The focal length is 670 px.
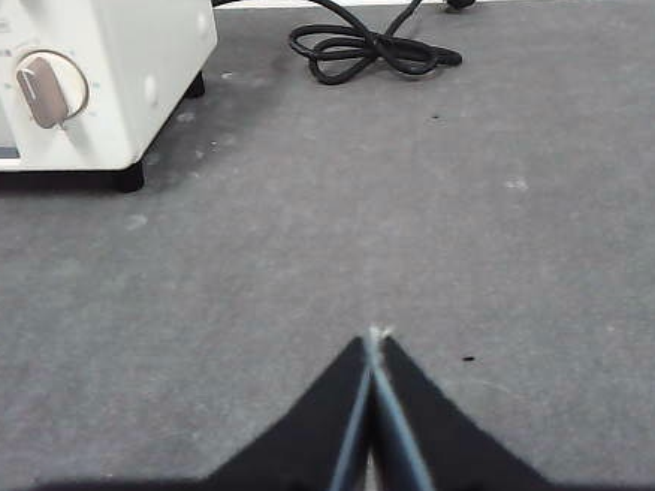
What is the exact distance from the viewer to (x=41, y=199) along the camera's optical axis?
1.393ft

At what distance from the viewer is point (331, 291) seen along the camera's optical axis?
0.336 m

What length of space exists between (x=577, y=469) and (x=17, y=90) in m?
0.326

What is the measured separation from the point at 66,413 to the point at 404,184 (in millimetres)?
227

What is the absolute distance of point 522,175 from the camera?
1.359ft

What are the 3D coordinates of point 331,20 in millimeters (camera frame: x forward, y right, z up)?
(688, 4, 232)

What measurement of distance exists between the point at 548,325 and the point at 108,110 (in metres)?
0.254

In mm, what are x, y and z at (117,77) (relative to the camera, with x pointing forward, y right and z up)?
(368, -112, 90)

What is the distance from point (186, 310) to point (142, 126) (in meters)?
0.129

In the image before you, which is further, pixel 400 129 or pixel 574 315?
pixel 400 129

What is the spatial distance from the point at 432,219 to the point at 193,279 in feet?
0.445

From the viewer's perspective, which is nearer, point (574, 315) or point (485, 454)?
point (485, 454)

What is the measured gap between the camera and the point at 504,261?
0.345m

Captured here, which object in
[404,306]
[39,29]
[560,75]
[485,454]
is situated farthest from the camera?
[560,75]

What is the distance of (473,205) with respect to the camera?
1.281ft

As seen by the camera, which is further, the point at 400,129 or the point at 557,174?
the point at 400,129

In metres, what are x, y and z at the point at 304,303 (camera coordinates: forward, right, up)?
(0.330, -0.011, -0.028)

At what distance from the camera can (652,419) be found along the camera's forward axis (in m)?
0.259

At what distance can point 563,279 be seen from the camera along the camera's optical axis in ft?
1.085

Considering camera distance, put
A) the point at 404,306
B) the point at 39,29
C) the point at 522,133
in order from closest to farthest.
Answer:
1. the point at 404,306
2. the point at 39,29
3. the point at 522,133

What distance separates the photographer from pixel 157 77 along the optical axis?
0.424 metres

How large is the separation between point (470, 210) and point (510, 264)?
54 millimetres

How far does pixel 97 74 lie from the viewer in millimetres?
360
